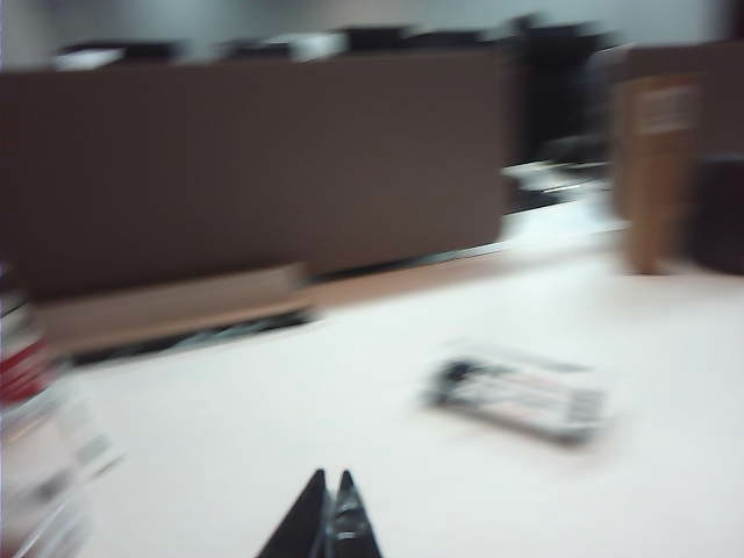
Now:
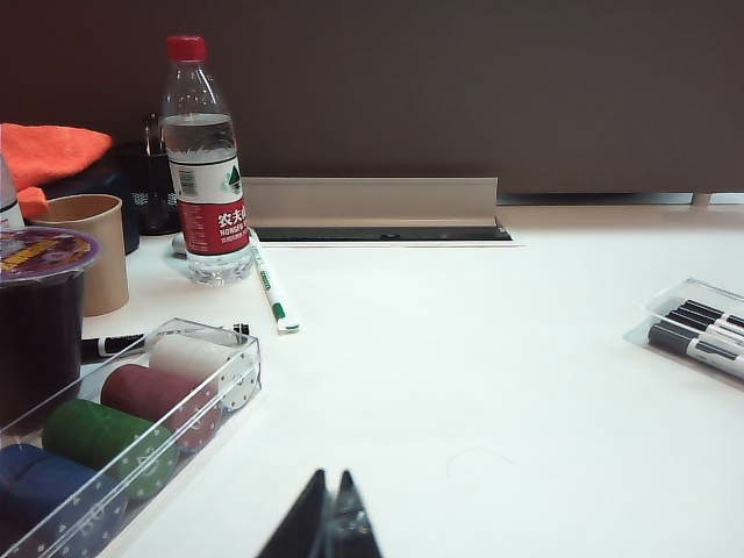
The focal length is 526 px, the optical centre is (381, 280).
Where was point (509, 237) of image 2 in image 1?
[312, 319]
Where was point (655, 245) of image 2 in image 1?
[431, 305]
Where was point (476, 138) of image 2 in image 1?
[268, 233]
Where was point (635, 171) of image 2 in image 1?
[409, 240]
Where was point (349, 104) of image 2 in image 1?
[135, 218]
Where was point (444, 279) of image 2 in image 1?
[252, 378]
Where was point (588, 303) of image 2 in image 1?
[377, 376]
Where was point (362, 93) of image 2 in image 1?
[147, 207]
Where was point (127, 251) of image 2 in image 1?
out of view
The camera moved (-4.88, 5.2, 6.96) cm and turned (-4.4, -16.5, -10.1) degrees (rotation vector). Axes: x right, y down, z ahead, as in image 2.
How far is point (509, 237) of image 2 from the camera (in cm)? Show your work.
In image 1: (312, 319)
Lens distortion: small
With the camera's turn undone = (312, 319) rotated by (4.4, 16.5, 10.1) degrees = (462, 279)
Parallax in x = 462 - 509 = -47 px
Pixels from centre = 462 - 381 = 81 px
Depth = (focal length * move right - pixels from centre * move ahead) / parallax = (526 * (-4.88) - 81 * 6.96) / (-47) = (-2566.88 - 563.76) / (-47) = -3130.64 / (-47) = 66.6 cm
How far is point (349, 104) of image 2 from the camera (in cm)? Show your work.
In image 1: (135, 218)
Lens distortion: small
With the camera's turn undone = (135, 218) rotated by (4.4, 16.5, 10.1) degrees = (316, 157)
Parallax in y = 157 - 104 = 53 px
Pixels from centre = 157 - 280 = -123 px
Depth = (focal length * move down - pixels from centre * move ahead) / parallax = (526 * 5.2 - (-123) * 6.96) / 53 = (2735.2 - (-856.08)) / 53 = 3591.28 / 53 = 67.8 cm
